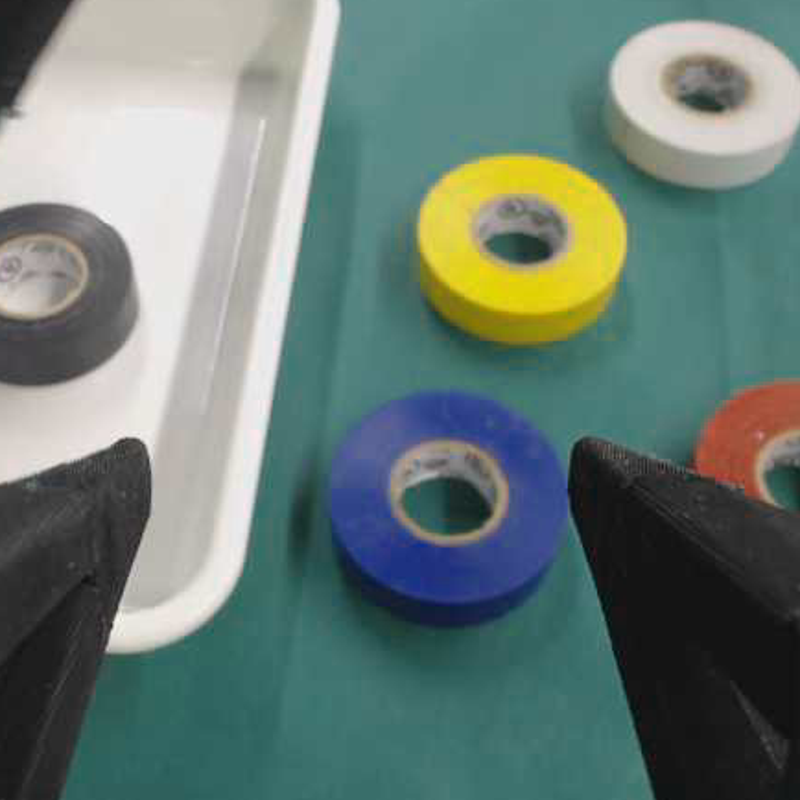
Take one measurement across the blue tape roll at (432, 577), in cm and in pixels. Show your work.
Physical span ≈ 7.5 cm
Edge pixels: (448, 393), (448, 625)
Span in the image = 625 − 393 = 232 px
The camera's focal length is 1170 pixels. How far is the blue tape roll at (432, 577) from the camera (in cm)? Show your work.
Depth = focal length × physical span / span in the image = 1170 × 7.5 / 232 = 37.8 cm
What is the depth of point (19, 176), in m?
0.452
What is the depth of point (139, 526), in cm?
16.5
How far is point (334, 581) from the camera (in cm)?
36.5
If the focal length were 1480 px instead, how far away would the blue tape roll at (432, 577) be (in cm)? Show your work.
Depth = focal length × physical span / span in the image = 1480 × 7.5 / 232 = 47.8 cm
